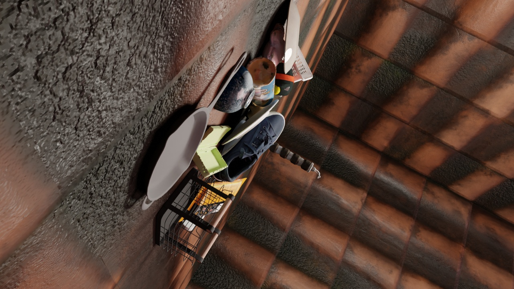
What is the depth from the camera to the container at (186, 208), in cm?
95.5
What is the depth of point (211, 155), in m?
0.874
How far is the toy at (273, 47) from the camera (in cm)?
94.4
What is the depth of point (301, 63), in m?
1.186
